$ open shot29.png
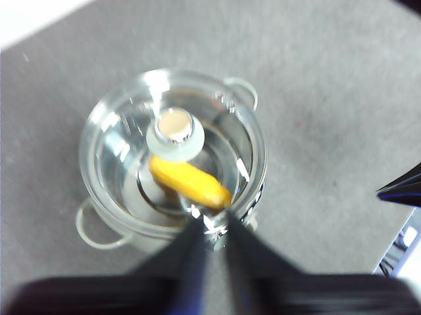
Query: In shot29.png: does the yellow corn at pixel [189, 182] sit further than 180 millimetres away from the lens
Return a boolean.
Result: true
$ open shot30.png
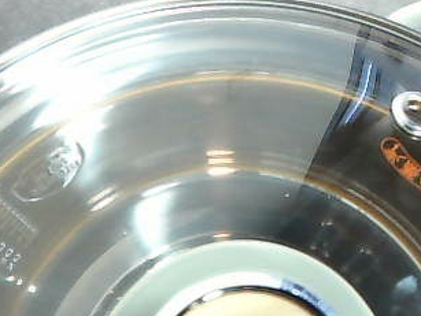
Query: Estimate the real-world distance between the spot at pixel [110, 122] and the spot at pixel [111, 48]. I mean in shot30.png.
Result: around 21 millimetres
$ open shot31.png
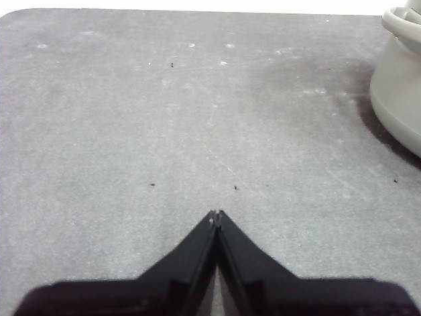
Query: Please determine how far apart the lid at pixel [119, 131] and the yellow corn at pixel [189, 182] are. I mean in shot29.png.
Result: around 122 millimetres
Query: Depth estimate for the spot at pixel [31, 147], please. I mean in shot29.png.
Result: around 534 millimetres
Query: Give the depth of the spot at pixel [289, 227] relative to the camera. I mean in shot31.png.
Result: around 234 millimetres
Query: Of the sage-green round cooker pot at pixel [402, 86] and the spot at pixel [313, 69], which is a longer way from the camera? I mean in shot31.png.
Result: the spot at pixel [313, 69]
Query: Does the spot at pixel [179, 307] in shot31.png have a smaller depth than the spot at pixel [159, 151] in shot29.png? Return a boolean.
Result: true
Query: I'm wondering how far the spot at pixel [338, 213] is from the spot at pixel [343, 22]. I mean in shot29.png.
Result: around 476 millimetres
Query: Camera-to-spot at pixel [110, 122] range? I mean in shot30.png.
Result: around 187 millimetres
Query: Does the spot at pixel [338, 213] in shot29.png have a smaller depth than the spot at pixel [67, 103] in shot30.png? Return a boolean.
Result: false
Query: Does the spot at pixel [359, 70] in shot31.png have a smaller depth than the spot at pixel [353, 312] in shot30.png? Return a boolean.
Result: false
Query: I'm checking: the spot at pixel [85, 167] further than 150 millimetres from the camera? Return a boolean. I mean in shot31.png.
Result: true
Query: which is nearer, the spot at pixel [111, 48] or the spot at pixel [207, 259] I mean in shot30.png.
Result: the spot at pixel [207, 259]
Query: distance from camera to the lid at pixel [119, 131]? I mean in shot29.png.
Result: around 420 millimetres
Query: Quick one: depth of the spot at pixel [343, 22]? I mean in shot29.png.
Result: around 718 millimetres
